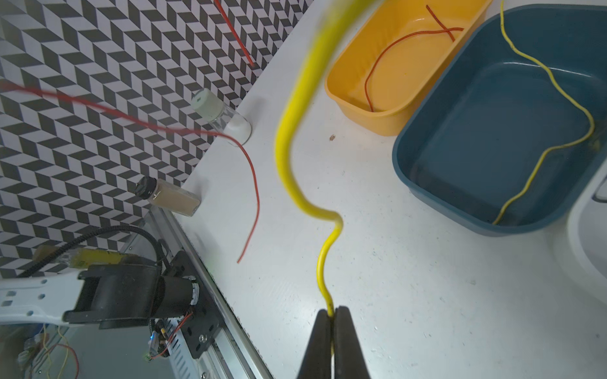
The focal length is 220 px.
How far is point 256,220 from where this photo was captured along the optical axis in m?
0.410

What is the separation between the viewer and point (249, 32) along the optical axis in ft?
1.994

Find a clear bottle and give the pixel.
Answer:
[221,115]

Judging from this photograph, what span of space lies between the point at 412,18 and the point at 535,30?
0.211m

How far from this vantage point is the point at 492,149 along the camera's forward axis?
0.851ft

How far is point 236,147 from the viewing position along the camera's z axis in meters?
0.553

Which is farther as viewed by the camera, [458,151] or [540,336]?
[458,151]

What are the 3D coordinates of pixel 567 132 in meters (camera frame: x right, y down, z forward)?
(0.305, -0.063, 0.224)

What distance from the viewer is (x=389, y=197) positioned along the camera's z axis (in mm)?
307

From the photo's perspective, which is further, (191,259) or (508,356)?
(191,259)

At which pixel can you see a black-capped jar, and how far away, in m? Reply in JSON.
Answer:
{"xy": [171, 201], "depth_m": 0.472}

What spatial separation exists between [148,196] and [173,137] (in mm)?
208

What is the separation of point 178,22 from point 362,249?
59.4 cm

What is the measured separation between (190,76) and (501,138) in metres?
0.641

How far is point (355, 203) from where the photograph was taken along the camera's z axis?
1.089ft

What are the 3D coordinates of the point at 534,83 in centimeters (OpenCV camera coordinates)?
(29.1, -12.7, 25.1)

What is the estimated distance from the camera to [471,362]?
7.68 inches

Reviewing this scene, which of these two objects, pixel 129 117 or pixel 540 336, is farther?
pixel 129 117

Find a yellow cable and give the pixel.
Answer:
[285, 137]

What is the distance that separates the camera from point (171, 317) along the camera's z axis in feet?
1.196
